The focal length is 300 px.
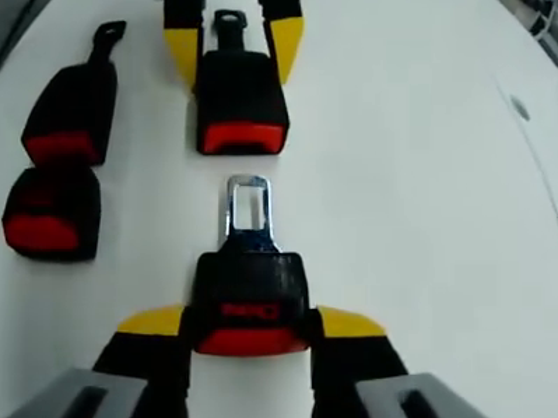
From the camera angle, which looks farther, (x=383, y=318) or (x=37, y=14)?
(x=37, y=14)

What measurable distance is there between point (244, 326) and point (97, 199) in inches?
3.81

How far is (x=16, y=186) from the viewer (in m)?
0.103

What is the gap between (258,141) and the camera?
0.531ft

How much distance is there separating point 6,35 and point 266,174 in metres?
0.322

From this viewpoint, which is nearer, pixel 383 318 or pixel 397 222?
pixel 383 318

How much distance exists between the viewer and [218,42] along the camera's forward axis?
196 millimetres

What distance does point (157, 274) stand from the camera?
0.445ft

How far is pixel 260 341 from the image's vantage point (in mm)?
108

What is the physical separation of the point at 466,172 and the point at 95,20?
0.364 m

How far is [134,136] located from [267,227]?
0.098 metres

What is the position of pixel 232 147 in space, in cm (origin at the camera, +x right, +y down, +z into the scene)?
(-2.6, -3.4, 16.2)

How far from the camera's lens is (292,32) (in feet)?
0.497

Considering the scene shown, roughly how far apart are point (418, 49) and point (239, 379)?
0.345 m

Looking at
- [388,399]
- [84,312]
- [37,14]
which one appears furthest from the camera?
[37,14]

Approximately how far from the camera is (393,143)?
201 mm

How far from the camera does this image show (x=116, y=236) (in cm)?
13.7

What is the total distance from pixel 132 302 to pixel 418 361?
0.527ft

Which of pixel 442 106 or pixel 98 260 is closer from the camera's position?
pixel 98 260

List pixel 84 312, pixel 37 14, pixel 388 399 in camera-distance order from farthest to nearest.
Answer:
pixel 37 14
pixel 84 312
pixel 388 399

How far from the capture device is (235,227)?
15.2 cm

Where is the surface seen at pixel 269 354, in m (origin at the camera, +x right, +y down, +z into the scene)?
(-0.002, 0.059, 0.110)

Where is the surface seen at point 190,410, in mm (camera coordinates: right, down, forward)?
(-37, 98, 113)
